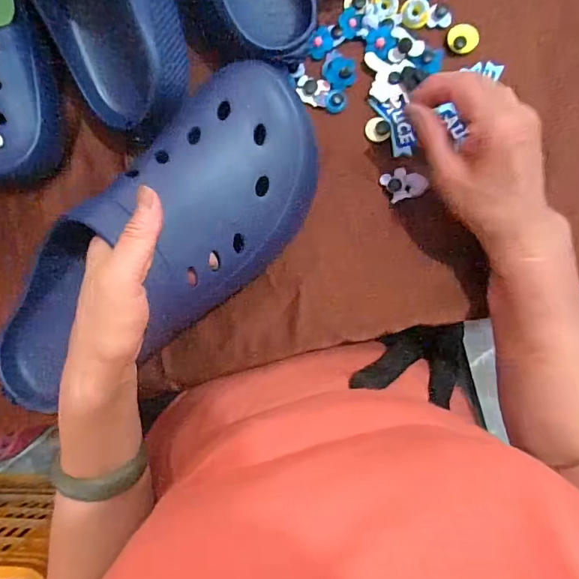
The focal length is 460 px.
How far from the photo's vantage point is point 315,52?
15.92 inches

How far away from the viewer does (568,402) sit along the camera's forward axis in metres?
0.338

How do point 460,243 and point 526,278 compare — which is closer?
point 526,278

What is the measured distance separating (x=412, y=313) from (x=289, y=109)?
0.185 metres

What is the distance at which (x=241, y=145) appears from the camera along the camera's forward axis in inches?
12.00

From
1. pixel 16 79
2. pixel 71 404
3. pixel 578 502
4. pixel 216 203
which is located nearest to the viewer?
pixel 578 502

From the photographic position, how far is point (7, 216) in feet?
1.217

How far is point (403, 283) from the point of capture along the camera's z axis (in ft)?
1.260

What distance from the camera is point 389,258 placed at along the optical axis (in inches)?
15.20

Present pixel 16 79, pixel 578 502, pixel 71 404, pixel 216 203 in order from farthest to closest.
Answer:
pixel 16 79
pixel 216 203
pixel 71 404
pixel 578 502

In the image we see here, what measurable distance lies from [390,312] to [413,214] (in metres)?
0.082

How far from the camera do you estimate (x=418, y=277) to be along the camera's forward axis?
15.15 inches

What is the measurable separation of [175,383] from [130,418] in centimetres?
7.2

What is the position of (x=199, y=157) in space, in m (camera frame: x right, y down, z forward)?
(-0.060, -0.087, 0.299)

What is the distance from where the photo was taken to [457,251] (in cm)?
38.1

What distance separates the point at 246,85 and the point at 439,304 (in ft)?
0.728

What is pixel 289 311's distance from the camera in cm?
37.6

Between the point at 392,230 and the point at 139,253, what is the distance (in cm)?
21.7

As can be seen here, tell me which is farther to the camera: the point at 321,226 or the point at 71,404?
the point at 321,226

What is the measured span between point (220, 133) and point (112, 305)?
13.5 cm

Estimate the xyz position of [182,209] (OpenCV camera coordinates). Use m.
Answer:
(-0.070, -0.052, 0.294)

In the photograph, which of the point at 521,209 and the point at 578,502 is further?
the point at 521,209

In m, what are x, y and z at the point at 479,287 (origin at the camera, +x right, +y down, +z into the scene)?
(0.146, -0.001, 0.378)
